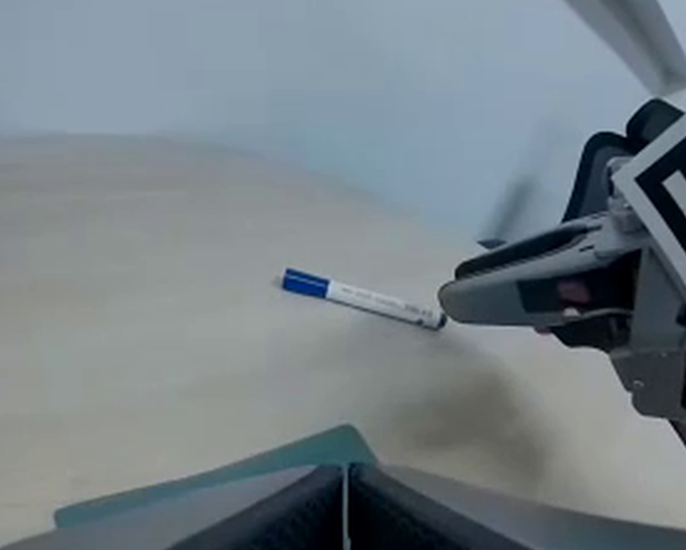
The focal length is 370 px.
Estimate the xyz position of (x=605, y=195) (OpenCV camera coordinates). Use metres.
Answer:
(0.800, -0.249, 1.002)

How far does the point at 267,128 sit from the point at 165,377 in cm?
60.5

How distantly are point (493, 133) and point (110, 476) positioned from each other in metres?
1.190

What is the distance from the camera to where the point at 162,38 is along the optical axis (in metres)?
0.519

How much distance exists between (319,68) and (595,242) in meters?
0.671

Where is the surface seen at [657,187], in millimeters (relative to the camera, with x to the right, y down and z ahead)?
(137, -39, 134)

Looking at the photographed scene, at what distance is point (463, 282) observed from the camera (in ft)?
0.699

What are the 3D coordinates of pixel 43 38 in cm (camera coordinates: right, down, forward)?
(-44.6, -35.7, 42.3)

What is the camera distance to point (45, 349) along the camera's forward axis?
0.197m

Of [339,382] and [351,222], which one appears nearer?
[339,382]

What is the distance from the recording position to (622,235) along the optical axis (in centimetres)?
15.7

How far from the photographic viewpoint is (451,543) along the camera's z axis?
6.6 centimetres

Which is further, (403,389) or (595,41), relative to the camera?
(595,41)

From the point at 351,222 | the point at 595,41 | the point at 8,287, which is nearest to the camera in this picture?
the point at 8,287

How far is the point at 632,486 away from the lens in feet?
0.724

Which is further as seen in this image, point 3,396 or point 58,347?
point 58,347

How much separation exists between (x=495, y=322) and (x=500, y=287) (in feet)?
0.069

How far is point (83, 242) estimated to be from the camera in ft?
0.978

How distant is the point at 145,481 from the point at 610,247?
25.1 centimetres

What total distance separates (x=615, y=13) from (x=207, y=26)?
1.402m

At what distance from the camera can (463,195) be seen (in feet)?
3.764

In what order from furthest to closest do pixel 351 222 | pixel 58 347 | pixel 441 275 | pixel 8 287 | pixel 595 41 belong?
pixel 595 41 → pixel 351 222 → pixel 441 275 → pixel 8 287 → pixel 58 347

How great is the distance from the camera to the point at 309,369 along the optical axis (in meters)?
0.250
